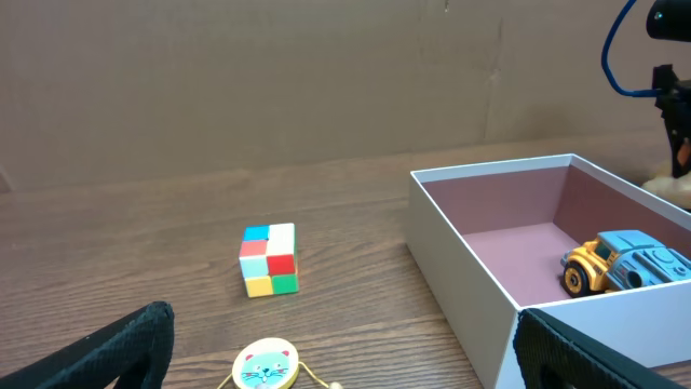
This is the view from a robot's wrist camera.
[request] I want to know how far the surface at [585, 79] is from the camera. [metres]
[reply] 0.633
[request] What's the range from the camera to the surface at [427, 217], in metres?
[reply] 0.326
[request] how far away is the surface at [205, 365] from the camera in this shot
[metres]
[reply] 0.277
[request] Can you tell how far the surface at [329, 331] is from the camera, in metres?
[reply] 0.302
